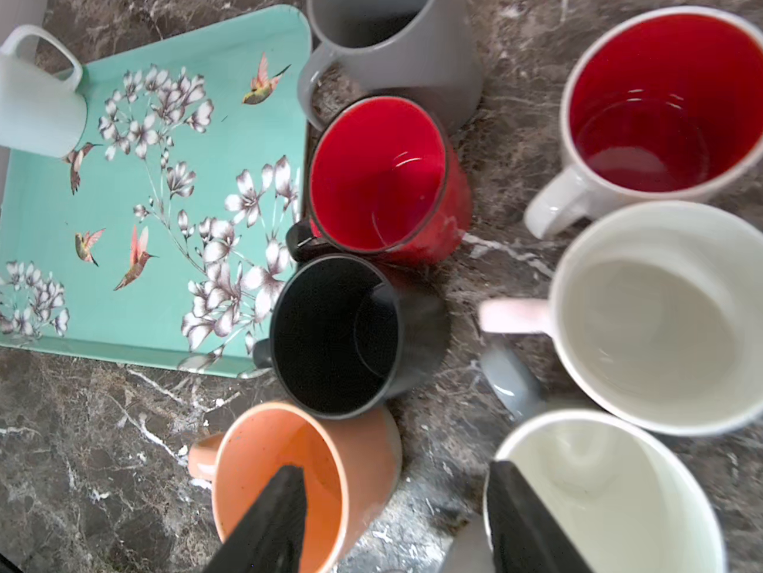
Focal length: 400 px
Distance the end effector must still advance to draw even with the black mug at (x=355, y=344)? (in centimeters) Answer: Roughly 17.9 centimeters.
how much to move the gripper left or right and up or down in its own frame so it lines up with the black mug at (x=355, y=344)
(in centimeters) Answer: 2.8 centimeters to the left, then 10.2 centimeters down.
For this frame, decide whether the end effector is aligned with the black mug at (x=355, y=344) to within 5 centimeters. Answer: No.
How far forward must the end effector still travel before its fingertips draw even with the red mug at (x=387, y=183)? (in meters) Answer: Roughly 0.228 meters.
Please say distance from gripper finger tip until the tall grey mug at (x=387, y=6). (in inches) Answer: Roughly 9.8 inches.
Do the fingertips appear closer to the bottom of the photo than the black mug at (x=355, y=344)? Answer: Yes.
